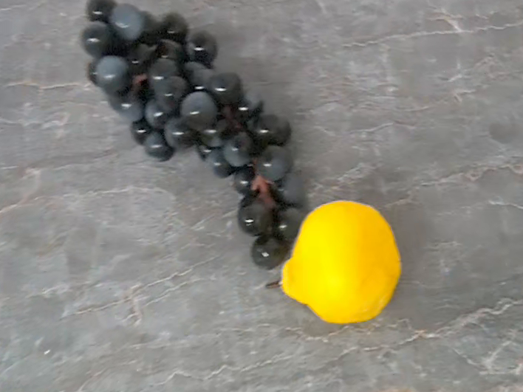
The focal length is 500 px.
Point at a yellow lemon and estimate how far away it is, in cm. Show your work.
Position in the image: (343, 266)
Opposite edges: (321, 318), (370, 207)
Apparent size = √((370 - 321)² + (318 - 207)²) = 121 px
Real size ≈ 5.3 cm
Distance from the camera = focal length × real size / apparent size = 500 × 5.3 / 121 = 21.9 cm
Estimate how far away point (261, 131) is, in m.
0.266
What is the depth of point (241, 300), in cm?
27.6
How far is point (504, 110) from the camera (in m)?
0.278
